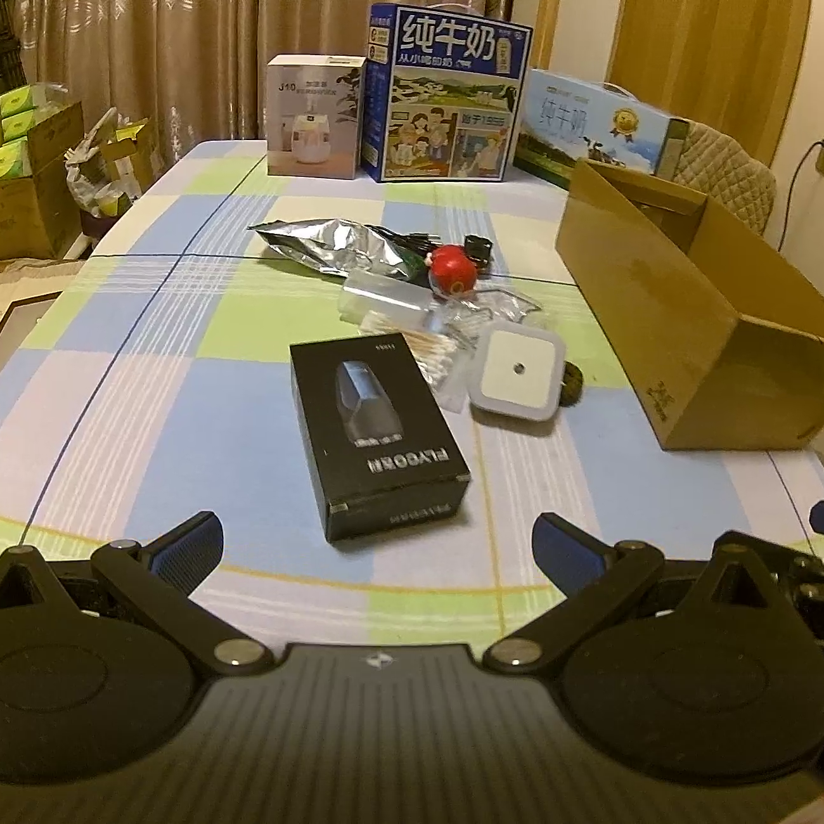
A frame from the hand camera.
| the black product box at (382, 450) aperture needed (m) | 0.08 |
| deeper of the cardboard box at (734, 355) and the white humidifier carton at (315, 92) | white humidifier carton |
